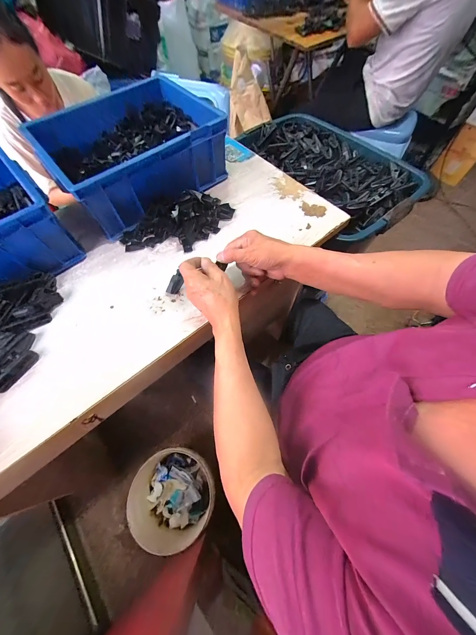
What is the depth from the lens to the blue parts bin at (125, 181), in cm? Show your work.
Edge pixels: (62, 187), (212, 106)
True size across the view ≈ 39.3 cm
Apparent size = √((212 − 62)² + (187 − 106)²) = 170 px
Focal length ≈ 230 px
Distance from the camera = focal length × true size ÷ apparent size = 230 × 39.3 ÷ 170 = 53.2 cm
